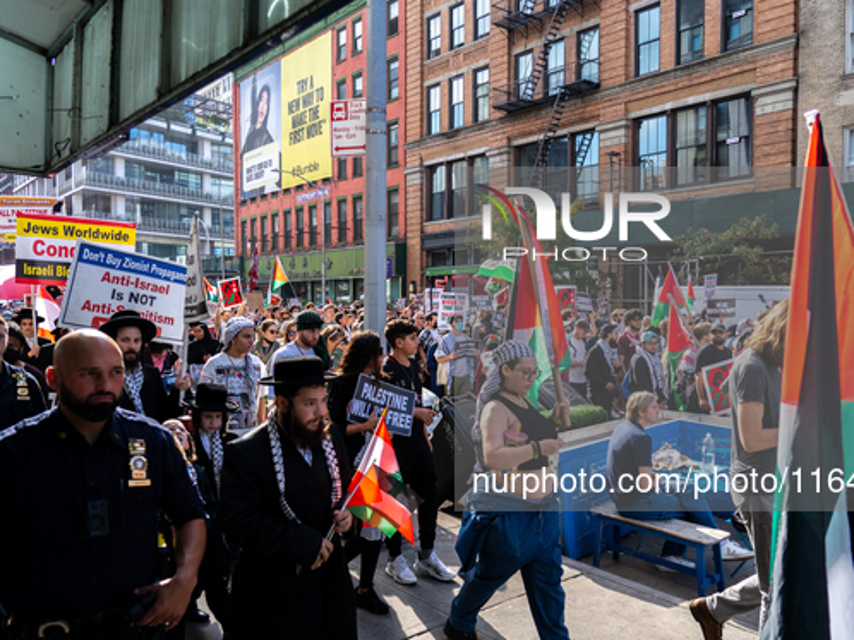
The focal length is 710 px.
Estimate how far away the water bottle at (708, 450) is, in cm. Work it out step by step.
Edge pixels: (708, 432), (707, 472)
Actual size ~ 31.2 cm
Apparent size = sqrt((708 - 707)**2 + (472 - 432)**2) = 40 px
Depth = focal length * actual size / apparent size = 710 * 31.2 / 40 = 553.8 cm
